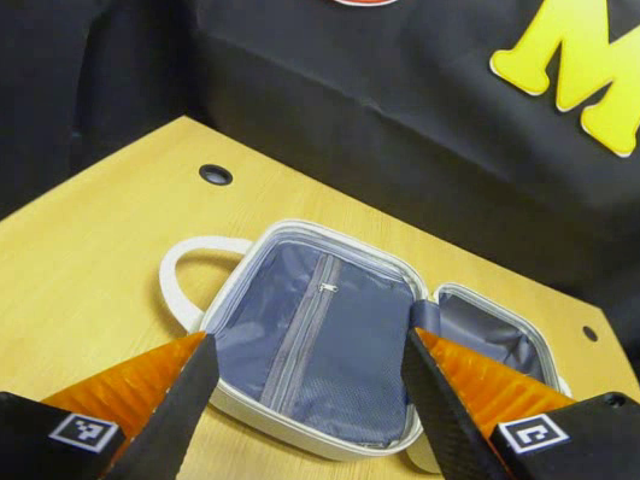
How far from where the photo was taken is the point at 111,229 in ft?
1.188

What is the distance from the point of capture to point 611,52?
1.416 ft

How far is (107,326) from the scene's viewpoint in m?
0.282

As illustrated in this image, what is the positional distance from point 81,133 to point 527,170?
846 mm

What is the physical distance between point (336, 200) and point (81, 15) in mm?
597

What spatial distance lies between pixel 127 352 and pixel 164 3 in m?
0.606

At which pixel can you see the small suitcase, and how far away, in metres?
[299,306], 0.351 metres

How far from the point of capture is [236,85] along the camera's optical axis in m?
0.575

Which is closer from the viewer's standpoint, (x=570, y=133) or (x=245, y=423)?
(x=245, y=423)

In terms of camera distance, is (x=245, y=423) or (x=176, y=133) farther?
(x=176, y=133)

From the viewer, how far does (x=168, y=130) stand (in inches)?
22.22

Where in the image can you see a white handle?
(180, 271)

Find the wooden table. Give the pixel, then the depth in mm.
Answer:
(70,281), 291 mm

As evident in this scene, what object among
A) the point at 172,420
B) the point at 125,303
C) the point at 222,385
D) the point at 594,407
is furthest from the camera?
the point at 125,303

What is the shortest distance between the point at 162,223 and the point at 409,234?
1.388 ft

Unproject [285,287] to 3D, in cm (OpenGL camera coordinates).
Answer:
(-3.3, -5.2, -36.0)

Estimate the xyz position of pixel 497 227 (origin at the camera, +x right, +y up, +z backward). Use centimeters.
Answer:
(33.3, 1.7, -66.7)

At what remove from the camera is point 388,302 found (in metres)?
0.411

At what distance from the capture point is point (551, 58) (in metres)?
0.469

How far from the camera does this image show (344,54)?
0.525 m
